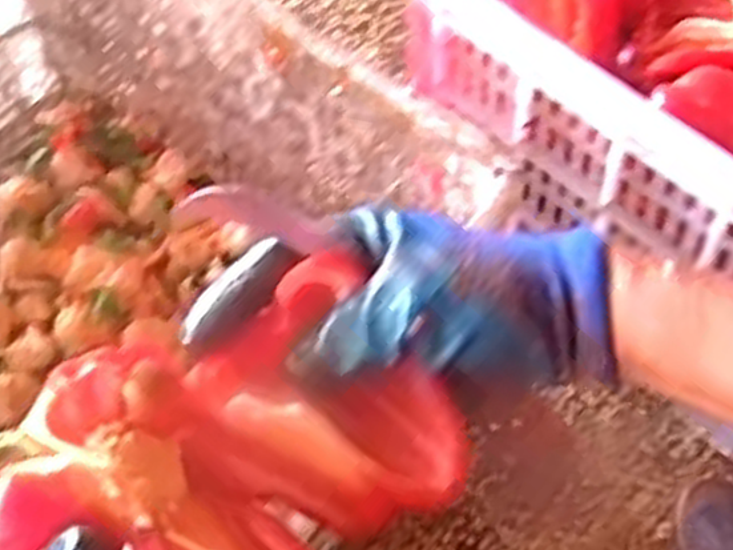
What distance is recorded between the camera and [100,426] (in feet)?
1.188

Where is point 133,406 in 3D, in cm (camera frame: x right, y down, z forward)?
(-7.7, 4.3, 36.4)

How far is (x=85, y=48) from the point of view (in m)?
0.904

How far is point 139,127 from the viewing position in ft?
3.001

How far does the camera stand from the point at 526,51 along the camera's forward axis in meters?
0.662

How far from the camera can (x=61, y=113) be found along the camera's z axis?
925mm

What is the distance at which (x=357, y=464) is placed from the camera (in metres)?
0.384

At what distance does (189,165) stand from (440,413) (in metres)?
0.548

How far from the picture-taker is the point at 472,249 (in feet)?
1.250

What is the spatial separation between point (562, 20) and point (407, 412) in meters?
0.408

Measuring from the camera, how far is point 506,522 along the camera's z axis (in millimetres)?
772

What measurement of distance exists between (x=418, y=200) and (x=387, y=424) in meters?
0.286

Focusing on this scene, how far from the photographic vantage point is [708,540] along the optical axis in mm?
714

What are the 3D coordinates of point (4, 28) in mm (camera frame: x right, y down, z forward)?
(-303, -211, 891)

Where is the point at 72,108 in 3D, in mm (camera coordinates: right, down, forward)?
(-256, -150, 930)
